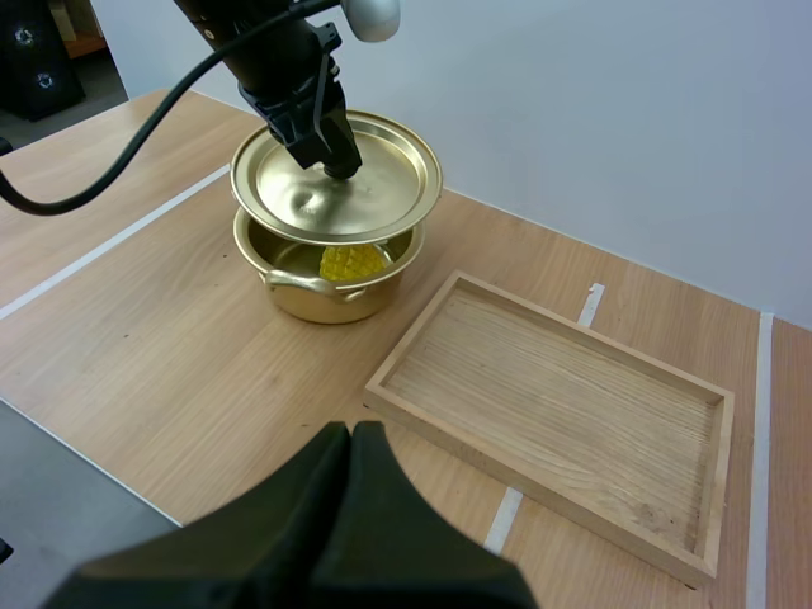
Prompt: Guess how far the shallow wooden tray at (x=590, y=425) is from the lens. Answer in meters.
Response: Maybe 0.386 m.

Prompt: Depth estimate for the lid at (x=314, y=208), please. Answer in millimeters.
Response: 382 mm.

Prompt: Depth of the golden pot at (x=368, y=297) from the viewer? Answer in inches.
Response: Somewhere near 16.3 in.

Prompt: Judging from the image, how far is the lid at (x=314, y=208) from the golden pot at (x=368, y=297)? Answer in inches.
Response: Approximately 3.4 in.

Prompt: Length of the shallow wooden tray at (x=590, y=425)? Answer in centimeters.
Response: It's about 25.8 cm long.

